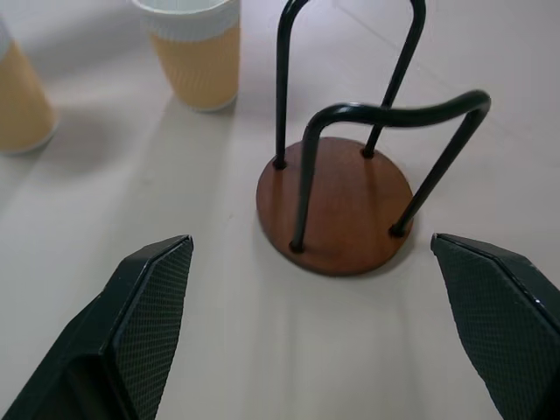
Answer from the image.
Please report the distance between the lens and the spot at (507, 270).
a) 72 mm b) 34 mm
a) 72 mm
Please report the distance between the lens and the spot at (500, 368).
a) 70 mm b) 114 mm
a) 70 mm
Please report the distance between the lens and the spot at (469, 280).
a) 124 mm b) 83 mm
b) 83 mm
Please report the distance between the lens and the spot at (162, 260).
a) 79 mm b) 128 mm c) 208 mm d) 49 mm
a) 79 mm
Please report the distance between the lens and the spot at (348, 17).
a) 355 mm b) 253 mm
a) 355 mm
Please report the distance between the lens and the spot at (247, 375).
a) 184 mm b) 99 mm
a) 184 mm
